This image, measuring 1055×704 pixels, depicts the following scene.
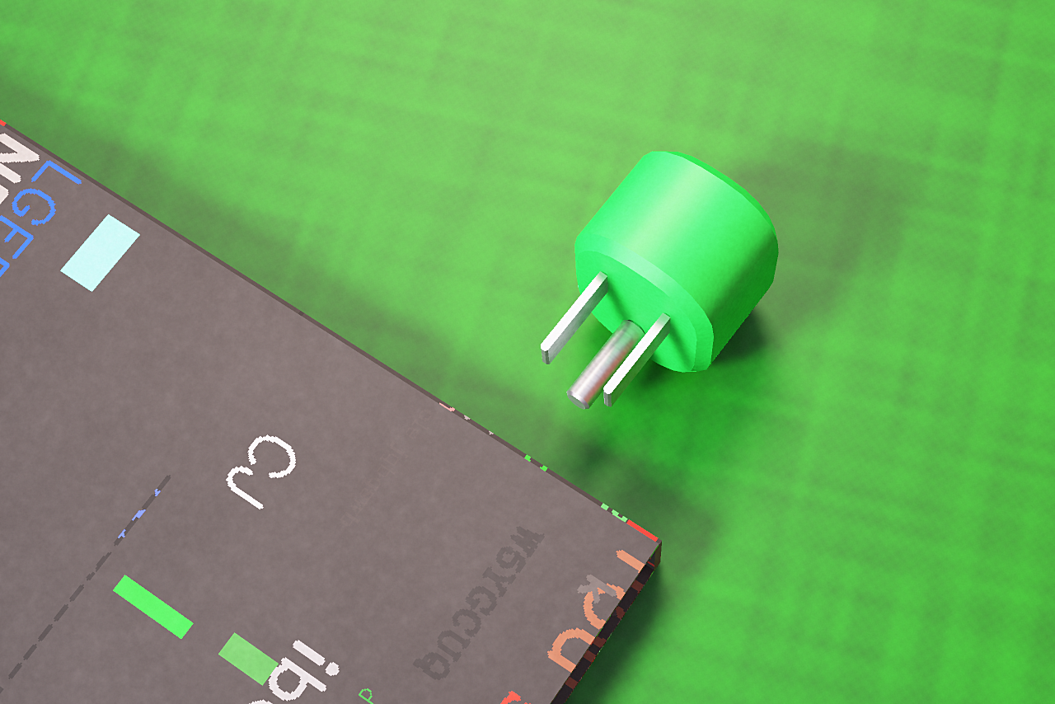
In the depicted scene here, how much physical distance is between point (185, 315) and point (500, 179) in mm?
64

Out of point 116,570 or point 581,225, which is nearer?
point 116,570

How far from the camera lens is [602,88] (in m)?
0.335

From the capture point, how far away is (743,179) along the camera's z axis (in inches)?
12.83

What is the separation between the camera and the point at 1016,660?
0.289 meters

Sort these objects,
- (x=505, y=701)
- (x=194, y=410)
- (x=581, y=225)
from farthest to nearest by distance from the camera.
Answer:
(x=581, y=225) → (x=194, y=410) → (x=505, y=701)

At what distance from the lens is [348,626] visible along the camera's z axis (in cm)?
28.3

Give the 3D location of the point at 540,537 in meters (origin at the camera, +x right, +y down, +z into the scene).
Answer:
(0.002, 0.030, 0.287)

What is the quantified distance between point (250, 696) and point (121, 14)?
143 millimetres

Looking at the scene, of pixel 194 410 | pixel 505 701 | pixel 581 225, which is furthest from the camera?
pixel 581 225

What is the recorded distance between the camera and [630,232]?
11.16 inches

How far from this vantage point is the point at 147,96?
1.113 feet

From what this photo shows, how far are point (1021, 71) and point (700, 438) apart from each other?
0.096 m

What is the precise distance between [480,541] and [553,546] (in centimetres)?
1.2

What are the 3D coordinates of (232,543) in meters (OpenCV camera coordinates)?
(-0.048, 0.031, 0.289)

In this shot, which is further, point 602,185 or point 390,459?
point 602,185

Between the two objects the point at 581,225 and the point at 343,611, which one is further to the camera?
the point at 581,225

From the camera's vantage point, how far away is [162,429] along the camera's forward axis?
298 millimetres

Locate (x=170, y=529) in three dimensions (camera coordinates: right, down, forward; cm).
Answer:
(-5.9, 2.9, 29.1)

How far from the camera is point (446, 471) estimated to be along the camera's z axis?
292 mm

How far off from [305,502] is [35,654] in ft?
0.162

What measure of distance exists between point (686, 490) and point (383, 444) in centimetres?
5.3

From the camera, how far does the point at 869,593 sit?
295 millimetres
